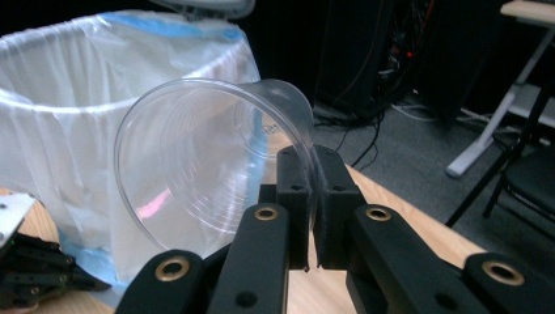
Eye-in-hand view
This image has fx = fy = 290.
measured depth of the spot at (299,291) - 33 centimeters
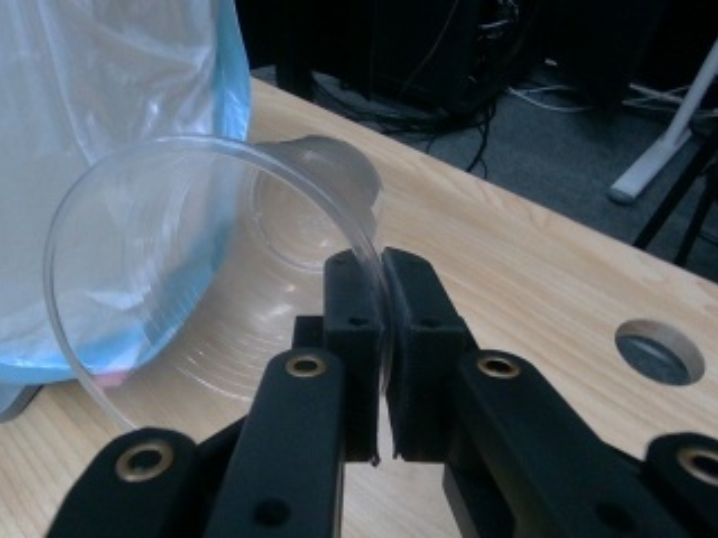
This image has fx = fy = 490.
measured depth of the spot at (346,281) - 10 centimeters
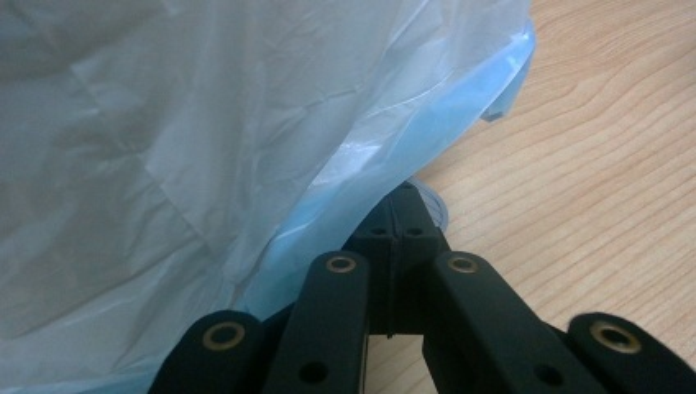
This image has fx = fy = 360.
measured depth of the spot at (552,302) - 12 centimeters
